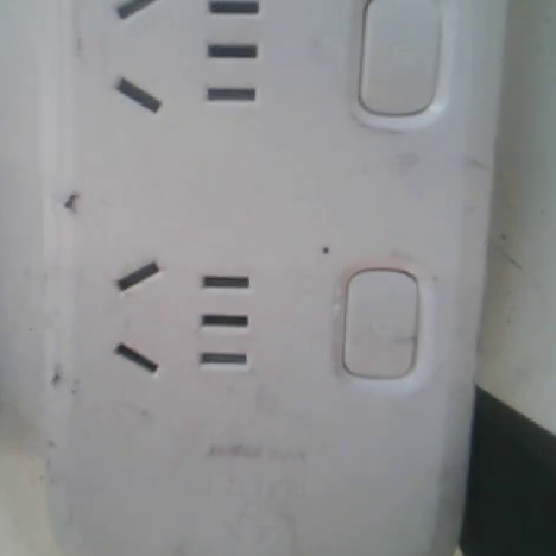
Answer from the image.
The distance from the camera to the switch located at (381, 296) is 0.088 metres.
Taking its longest dimension, the switch located at (381, 296) measures about 0.017 metres.
A grasp on the switch located at (381, 296) requires a jaw opening of about 0.011 metres.
